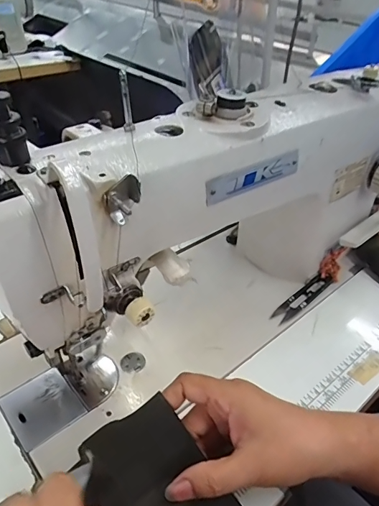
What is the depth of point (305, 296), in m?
0.476
